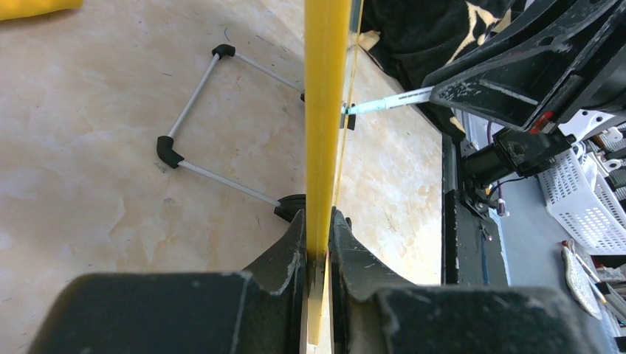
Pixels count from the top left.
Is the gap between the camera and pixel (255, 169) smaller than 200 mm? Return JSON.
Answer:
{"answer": false}
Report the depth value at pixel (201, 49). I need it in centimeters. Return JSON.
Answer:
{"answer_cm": 30.8}
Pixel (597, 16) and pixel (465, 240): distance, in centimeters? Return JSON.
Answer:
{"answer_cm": 31.8}
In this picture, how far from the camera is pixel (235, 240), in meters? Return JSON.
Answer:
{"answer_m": 0.236}
